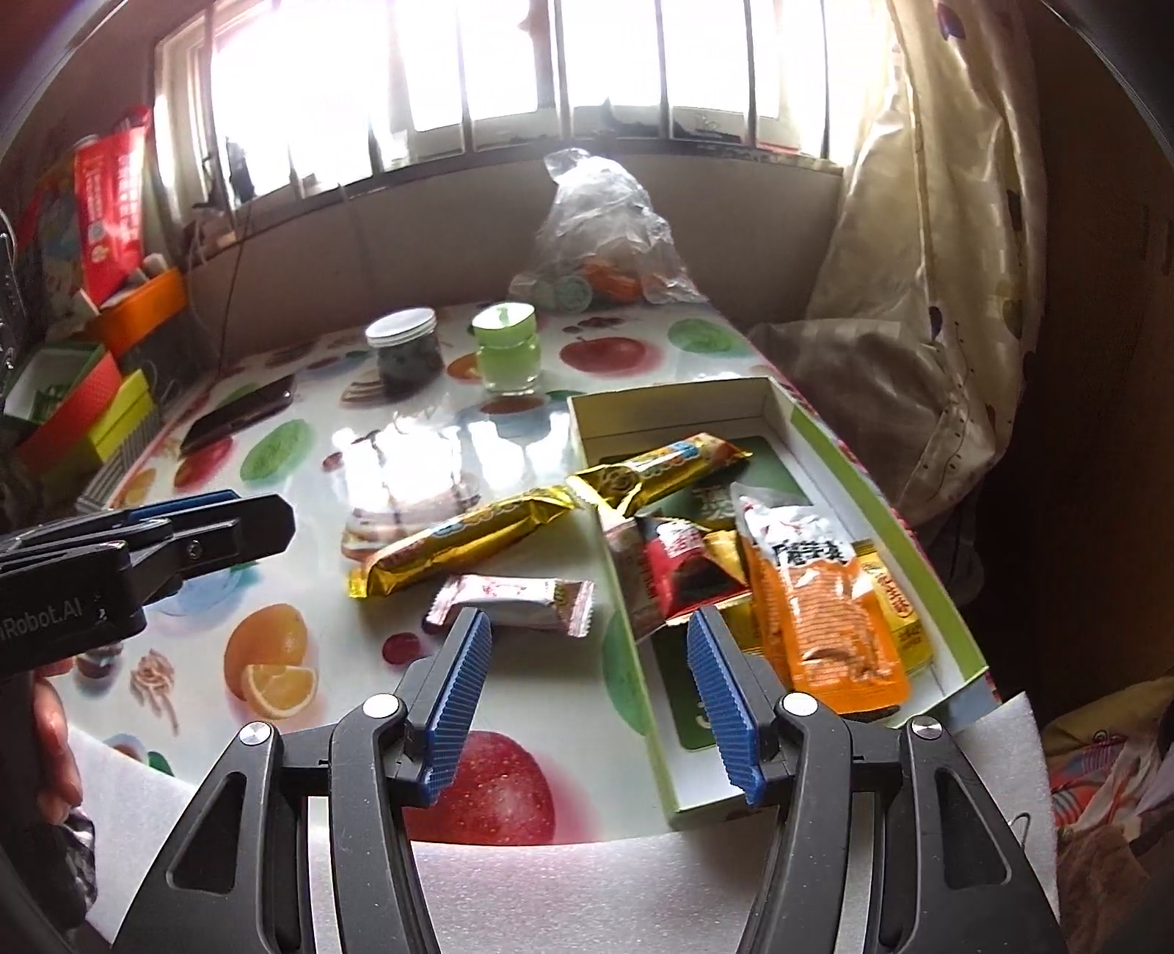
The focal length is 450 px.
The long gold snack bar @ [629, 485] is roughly 0.024 m across.
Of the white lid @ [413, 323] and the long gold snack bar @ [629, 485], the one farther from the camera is the white lid.
